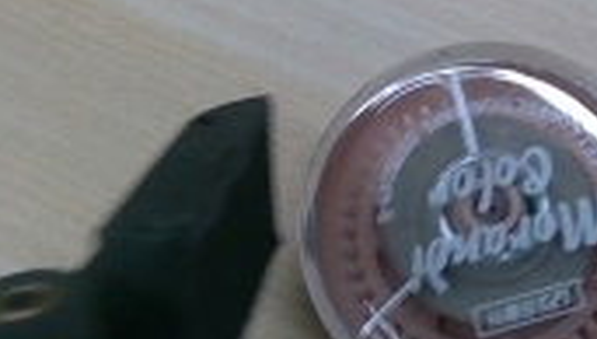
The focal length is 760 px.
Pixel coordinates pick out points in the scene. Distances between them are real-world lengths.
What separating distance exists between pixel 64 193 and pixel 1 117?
19 mm

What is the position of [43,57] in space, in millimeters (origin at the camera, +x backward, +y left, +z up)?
(-139, 44, 20)

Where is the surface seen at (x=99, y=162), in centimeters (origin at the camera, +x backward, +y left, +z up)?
(-13.0, 3.1, 0.1)

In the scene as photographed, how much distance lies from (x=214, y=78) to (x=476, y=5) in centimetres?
4.6

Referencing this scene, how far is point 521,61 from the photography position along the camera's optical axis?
88mm

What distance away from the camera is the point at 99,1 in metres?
0.141

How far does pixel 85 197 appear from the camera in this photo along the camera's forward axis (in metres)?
0.128

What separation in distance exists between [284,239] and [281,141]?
2.5 cm

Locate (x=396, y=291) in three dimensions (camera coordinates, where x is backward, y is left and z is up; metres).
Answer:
(-0.084, -0.011, -0.013)

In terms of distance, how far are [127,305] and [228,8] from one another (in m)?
0.077

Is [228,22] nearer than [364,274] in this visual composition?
No

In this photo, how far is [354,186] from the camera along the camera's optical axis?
0.087m

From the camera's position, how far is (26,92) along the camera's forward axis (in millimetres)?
137

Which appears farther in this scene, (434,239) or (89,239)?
(89,239)

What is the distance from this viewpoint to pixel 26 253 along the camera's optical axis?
0.127 m

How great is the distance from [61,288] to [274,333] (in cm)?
5.1

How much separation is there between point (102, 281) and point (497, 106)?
46 mm

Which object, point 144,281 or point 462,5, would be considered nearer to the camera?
point 144,281

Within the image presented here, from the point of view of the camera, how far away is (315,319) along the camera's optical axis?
114mm

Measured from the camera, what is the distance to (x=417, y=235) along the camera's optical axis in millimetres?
83

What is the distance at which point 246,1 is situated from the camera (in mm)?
135
